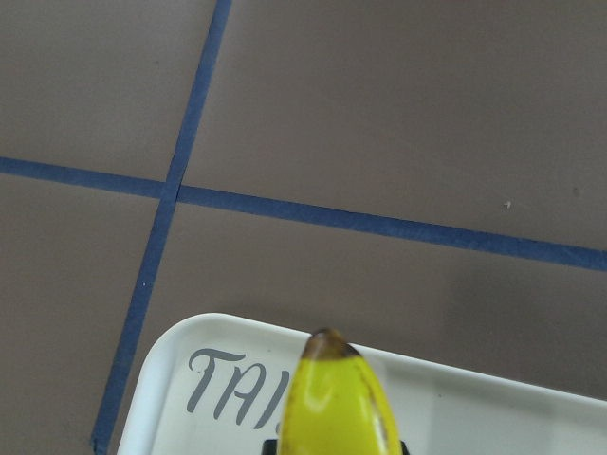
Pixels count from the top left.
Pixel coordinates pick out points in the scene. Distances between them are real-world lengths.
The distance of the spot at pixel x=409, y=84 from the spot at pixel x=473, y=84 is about 3.4 cm.
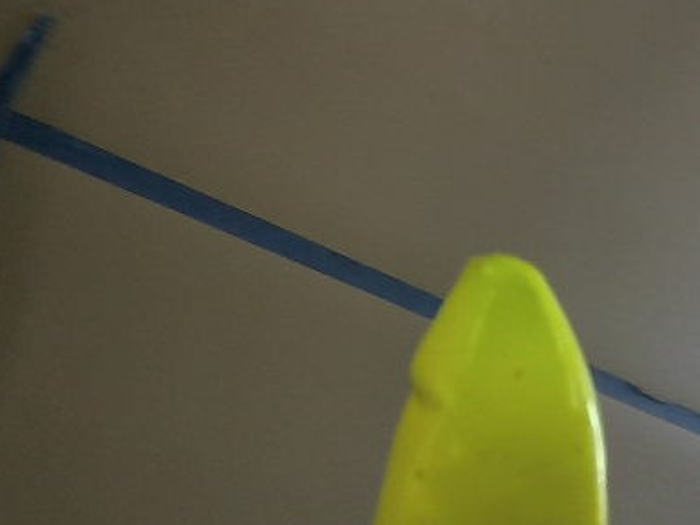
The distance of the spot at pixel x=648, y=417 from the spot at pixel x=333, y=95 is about 21.5 cm.
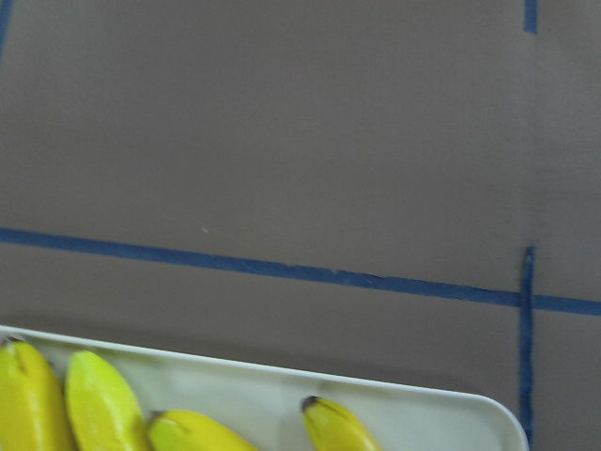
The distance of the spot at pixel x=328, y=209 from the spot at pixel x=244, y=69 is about 12.3 cm.
